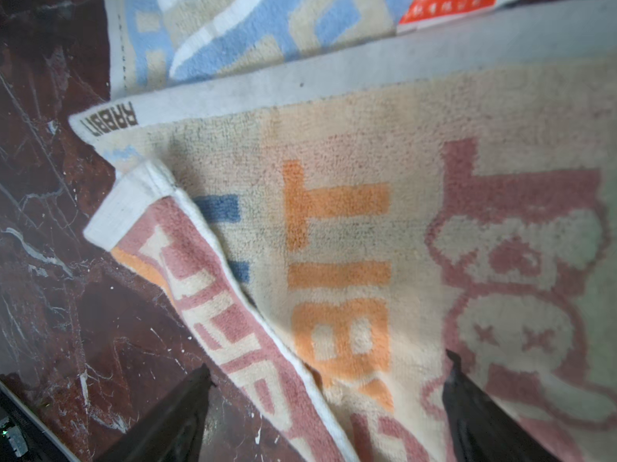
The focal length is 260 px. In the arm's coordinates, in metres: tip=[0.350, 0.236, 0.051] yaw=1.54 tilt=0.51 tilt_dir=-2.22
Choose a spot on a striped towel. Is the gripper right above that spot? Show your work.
Striped towel: pixel (362, 237)
Where the gripper would land: (338, 348)
Error right in the picture ≈ 0.009 m
Error up in the picture ≈ 0.045 m
Picture right, in the arm's axes = (cos(yaw), sin(yaw)) = (cos(1.54), sin(1.54)) = (0.031, 1.000)
Picture up, in the arm's axes = (-sin(yaw), cos(yaw)) = (-1.000, 0.031)
Move = error right × picture right + error up × picture up = 0.009 × (0.031, 1.000) + 0.045 × (-1.000, 0.031) = (-0.045, 0.010) m
Goal = tip + move = (0.350, 0.236) + (-0.045, 0.010) = (0.305, 0.246) m
Distance to move = √((-0.045)² + 0.010²) = 0.046 m
Lined up (within 0.02 m)? 0.046 ≥ 0.02, so no
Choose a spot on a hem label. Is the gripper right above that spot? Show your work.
Hem label: pixel (111, 120)
Where the gripper would land: (338, 348)
Error right in the picture ≈ -0.113 m
Error up in the picture ≈ 0.093 m
Picture right, in the arm's axes = (cos(yaw), sin(yaw)) = (cos(1.54), sin(1.54)) = (0.031, 1.000)
Picture up, in the arm's axes = (-sin(yaw), cos(yaw)) = (-1.000, 0.031)
Move = error right × picture right + error up × picture up = -0.113 × (0.031, 1.000) + 0.093 × (-1.000, 0.031) = (-0.097, -0.110) m
Goal = tip + move = (0.350, 0.236) + (-0.097, -0.110) = (0.253, 0.126) m
Distance to move = √((-0.097)² + (-0.110)²) = 0.147 m
Lined up (within 0.02 m)? 0.147 ≥ 0.02, so no
